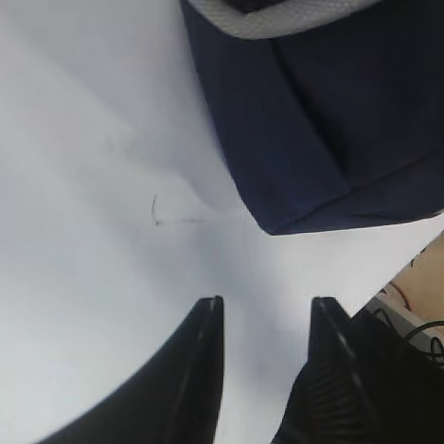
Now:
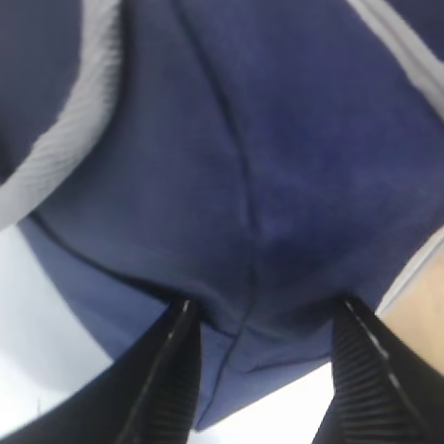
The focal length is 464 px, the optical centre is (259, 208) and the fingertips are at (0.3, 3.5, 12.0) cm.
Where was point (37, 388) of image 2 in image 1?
[153, 180]
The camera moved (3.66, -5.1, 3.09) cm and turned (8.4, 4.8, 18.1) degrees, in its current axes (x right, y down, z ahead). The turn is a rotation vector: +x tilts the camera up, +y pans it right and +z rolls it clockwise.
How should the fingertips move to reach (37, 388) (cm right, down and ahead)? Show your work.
Same point in image 1: (153, 180)
Lens distortion: small
With the camera's turn undone = (153, 180) rotated by (-8.4, -4.8, -18.1) degrees = (118, 289)
Parallax in y = 289 − 388 = -99 px
Pixels from centre = 289 − 208 = 81 px
Depth = (focal length × move down − pixels from centre × move ahead) ÷ parallax = (464 × (-5.1) − 81 × 3.09) ÷ (-99) = (-2366.4 − 250.29) ÷ (-99) = -2616.69 ÷ (-99) = 26.4 cm
Right of the camera ≈ -12.5 cm
Down from the camera ≈ 10.1 cm
Offset = (right, down, depth) − fingertips = (-12.5, 10.1, 26.4) − (0.3, 3.5, 12.0) = (-12.8, 6.6, 14.4) cm
Between the fingers? no
